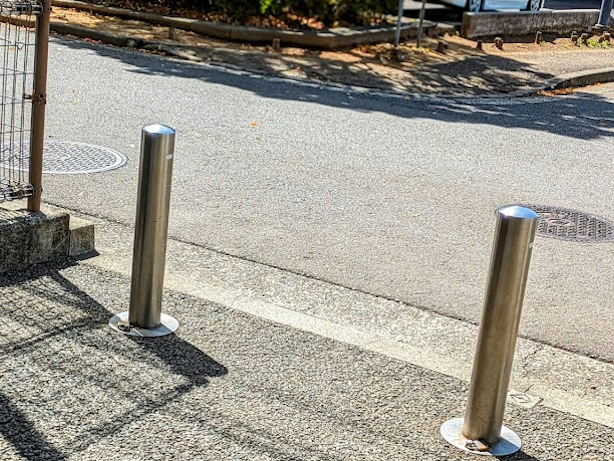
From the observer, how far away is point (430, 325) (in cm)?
518

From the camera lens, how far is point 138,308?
15.0 feet

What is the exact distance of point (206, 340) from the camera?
4.55 meters

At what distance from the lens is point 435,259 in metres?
6.23

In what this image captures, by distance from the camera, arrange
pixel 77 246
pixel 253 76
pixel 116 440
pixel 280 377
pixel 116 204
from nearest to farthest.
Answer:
pixel 116 440 < pixel 280 377 < pixel 77 246 < pixel 116 204 < pixel 253 76

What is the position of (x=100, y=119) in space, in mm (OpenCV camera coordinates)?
(-1837, -985, 8910)

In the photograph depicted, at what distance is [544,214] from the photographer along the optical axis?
7.49 metres

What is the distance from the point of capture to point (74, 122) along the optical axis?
871 centimetres

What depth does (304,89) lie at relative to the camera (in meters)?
11.8

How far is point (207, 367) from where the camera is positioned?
4279 millimetres

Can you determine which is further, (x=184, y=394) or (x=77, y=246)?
(x=77, y=246)

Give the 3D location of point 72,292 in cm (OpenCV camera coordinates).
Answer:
(-115, 30, 492)

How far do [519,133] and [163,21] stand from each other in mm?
6167

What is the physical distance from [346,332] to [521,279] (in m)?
1.29

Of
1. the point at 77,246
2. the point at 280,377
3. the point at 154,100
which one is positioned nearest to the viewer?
the point at 280,377

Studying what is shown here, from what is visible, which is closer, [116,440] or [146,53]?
[116,440]

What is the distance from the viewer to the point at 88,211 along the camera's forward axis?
20.9 feet

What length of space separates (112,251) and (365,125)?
16.1ft

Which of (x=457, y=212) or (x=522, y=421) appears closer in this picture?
(x=522, y=421)

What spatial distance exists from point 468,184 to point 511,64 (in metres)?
7.66

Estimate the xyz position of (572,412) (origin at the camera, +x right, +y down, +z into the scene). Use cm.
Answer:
(113, 77, 426)

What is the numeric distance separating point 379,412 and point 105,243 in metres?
2.36

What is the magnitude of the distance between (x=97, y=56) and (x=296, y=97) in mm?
2808
